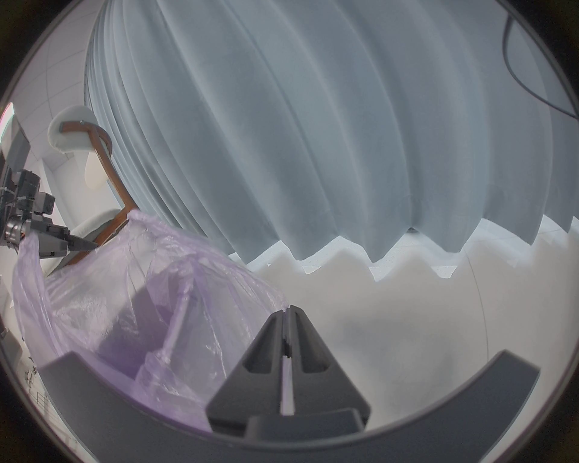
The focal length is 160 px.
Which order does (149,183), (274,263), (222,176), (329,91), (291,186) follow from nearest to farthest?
(329,91) < (291,186) < (222,176) < (274,263) < (149,183)

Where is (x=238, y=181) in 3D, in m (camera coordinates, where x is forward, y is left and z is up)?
(0.423, 0.143, 0.143)

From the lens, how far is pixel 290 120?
27.5 centimetres

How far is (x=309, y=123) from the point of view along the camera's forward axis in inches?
9.65

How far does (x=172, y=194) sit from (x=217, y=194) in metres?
0.295

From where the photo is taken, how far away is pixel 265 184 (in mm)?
311

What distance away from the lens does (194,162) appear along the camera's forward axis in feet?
1.195

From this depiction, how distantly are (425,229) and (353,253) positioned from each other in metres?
0.185

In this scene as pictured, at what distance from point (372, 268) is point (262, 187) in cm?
30.6

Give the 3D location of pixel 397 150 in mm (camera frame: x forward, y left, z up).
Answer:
(220, -188, 141)

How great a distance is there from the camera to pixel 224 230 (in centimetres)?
45.5

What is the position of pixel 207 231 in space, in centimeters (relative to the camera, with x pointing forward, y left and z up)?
(58.2, 32.6, 0.0)

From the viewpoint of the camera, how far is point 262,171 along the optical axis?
0.297 metres

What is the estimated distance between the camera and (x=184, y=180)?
1.512 feet

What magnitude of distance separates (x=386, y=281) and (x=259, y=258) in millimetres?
396

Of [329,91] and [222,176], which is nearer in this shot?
[329,91]

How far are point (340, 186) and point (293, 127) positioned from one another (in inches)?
6.03

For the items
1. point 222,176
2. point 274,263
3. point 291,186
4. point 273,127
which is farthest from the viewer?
point 274,263

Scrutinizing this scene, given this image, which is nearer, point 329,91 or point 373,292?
point 329,91

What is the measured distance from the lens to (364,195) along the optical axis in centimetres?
21.8

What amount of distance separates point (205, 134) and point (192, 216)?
1.118 feet

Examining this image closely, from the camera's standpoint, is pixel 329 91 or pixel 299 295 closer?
pixel 329 91

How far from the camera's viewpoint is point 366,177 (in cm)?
20.5
